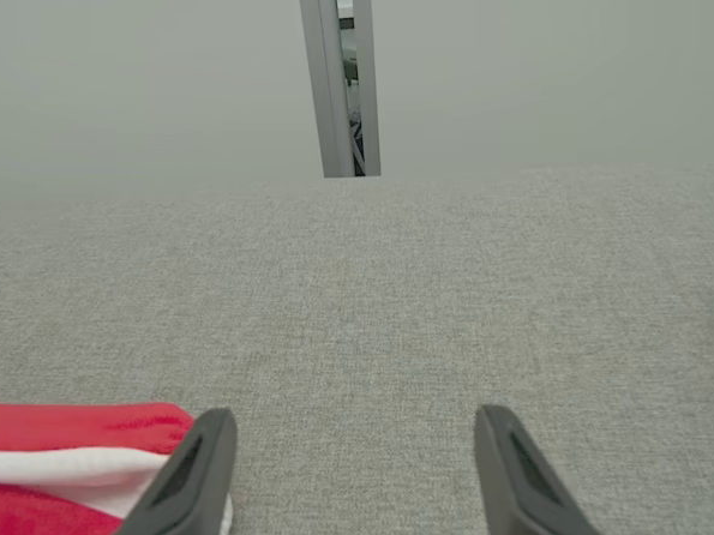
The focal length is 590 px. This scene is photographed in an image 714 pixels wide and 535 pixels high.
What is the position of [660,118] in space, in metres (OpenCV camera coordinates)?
(0.304, -0.148, 0.631)

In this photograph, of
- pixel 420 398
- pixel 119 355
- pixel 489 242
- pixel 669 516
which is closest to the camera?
pixel 669 516

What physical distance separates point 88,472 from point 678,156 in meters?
0.668

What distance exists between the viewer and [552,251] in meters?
0.278

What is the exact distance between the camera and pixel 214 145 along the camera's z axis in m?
0.681

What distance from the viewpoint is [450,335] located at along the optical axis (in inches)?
8.79

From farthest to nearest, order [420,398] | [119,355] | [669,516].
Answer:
[119,355], [420,398], [669,516]

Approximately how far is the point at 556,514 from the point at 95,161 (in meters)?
0.714

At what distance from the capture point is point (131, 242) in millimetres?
318

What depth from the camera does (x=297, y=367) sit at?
0.212 m

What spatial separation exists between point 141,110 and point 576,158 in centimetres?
46.7

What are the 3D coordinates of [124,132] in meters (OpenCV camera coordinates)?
(-0.256, -0.146, 0.678)

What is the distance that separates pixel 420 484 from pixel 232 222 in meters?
0.209

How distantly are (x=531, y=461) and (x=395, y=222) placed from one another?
9.28 inches

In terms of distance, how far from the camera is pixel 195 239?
314mm

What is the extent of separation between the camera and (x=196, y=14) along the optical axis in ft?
2.035

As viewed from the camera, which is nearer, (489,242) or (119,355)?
(119,355)

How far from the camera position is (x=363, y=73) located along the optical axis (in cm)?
65.1

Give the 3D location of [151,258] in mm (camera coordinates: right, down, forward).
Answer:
(-103, -4, 298)

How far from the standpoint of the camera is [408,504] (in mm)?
159

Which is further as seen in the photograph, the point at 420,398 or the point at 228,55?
the point at 228,55

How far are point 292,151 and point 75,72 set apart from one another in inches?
9.31

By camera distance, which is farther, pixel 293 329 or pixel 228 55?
pixel 228 55
